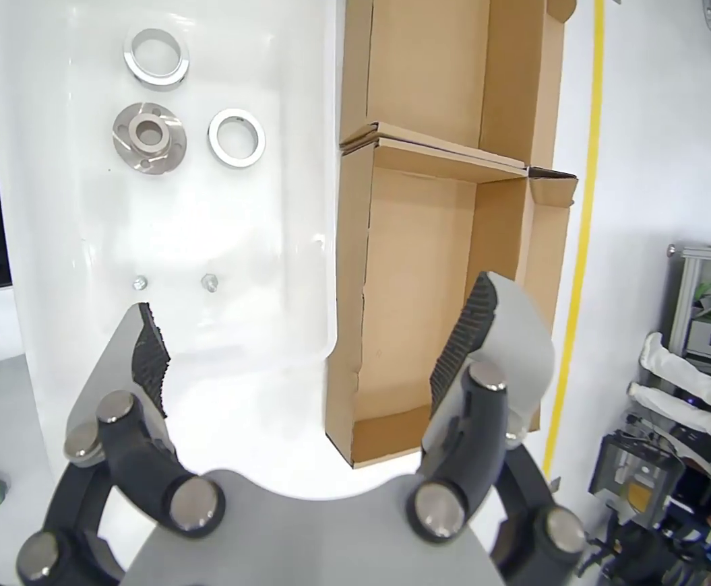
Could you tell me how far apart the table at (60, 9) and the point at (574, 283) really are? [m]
2.314 meters
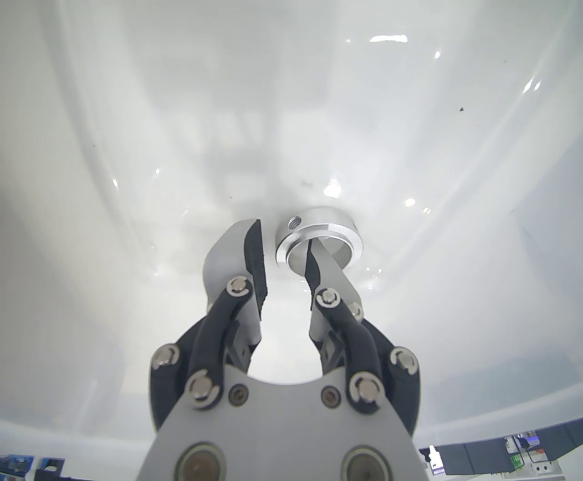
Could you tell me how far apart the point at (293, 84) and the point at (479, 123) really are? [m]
0.081 meters
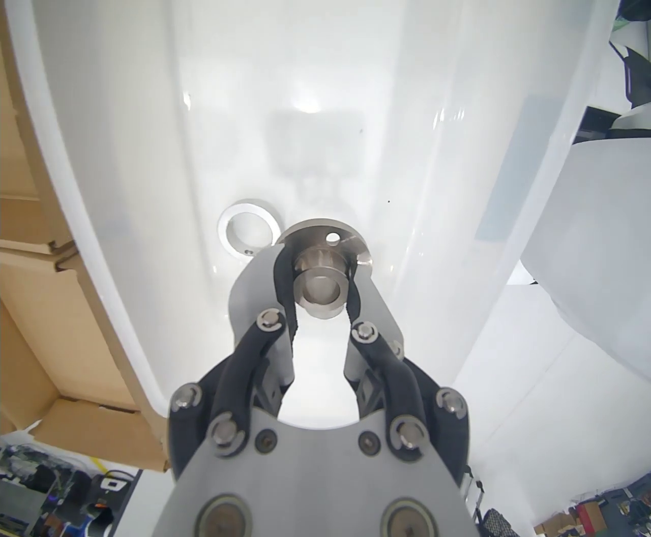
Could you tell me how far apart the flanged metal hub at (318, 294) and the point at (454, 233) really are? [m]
0.132 meters
